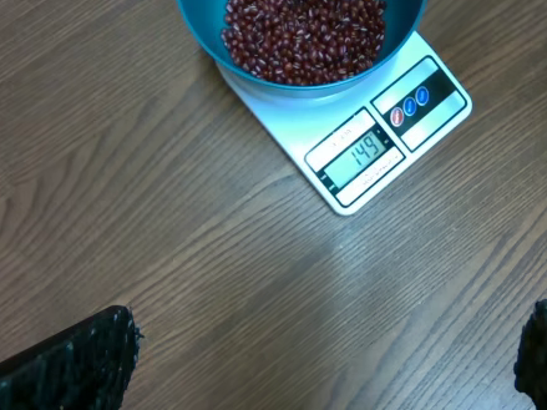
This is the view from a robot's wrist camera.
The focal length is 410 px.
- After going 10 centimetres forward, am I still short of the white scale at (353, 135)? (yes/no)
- yes
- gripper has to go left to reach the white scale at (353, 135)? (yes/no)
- no
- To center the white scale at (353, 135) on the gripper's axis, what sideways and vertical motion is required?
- right by 1.5 centimetres / down by 3.7 centimetres
